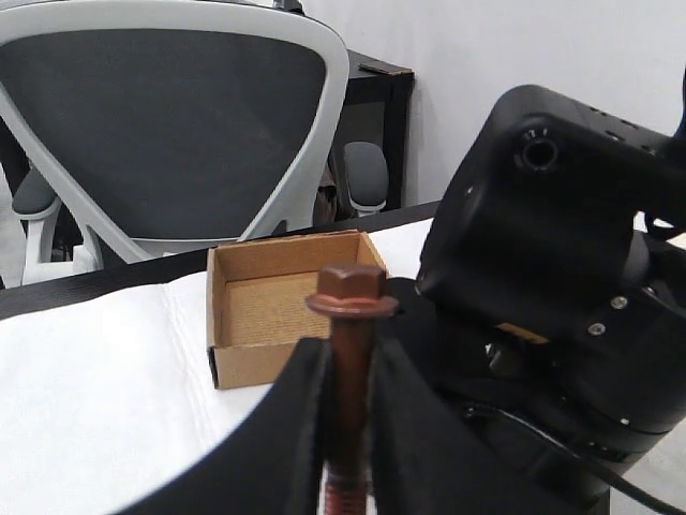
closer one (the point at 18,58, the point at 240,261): point at 240,261
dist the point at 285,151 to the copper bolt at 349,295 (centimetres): 68.3
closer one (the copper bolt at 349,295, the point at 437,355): copper bolt at 349,295
